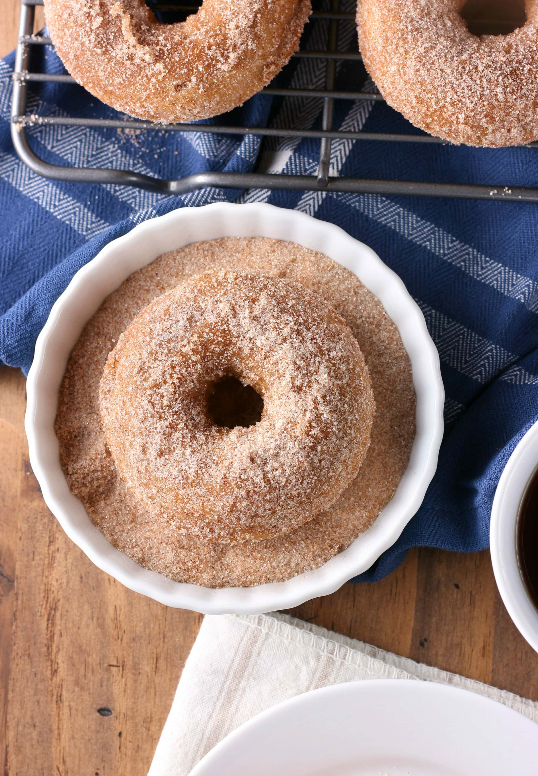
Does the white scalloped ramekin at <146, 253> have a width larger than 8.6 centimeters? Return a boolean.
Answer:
True
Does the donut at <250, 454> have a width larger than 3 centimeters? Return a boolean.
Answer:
True
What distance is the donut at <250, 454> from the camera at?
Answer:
27.7 centimeters.
